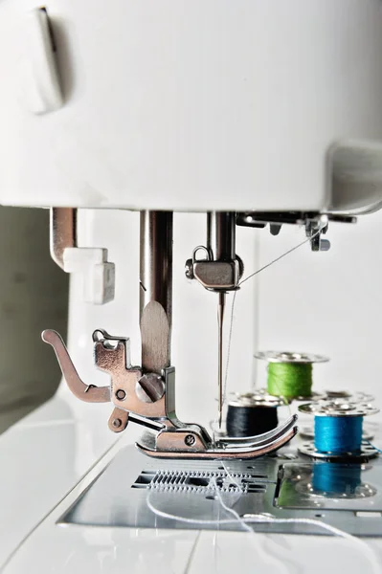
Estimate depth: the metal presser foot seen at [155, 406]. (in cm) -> 30.5
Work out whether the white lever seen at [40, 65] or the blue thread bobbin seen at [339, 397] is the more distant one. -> blue thread bobbin
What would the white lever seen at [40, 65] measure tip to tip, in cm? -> 2.1
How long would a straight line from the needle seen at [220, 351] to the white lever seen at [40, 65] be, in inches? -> 3.1
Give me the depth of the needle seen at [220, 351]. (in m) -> 0.322
